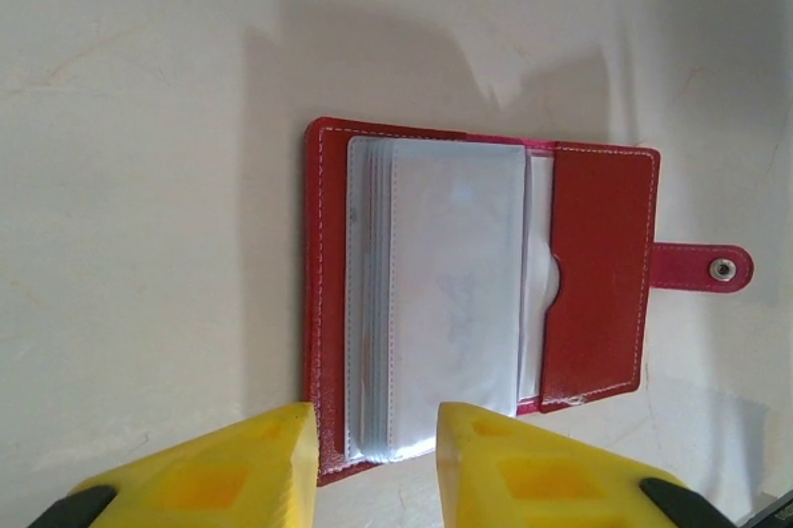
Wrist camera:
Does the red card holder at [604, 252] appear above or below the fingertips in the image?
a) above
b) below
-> a)
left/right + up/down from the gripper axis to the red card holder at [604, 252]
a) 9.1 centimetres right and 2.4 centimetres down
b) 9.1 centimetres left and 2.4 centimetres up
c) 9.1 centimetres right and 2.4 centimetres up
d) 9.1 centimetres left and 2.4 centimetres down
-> a)
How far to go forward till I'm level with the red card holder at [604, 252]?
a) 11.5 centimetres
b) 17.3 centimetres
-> a)
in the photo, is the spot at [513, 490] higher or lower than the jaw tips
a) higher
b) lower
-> b)
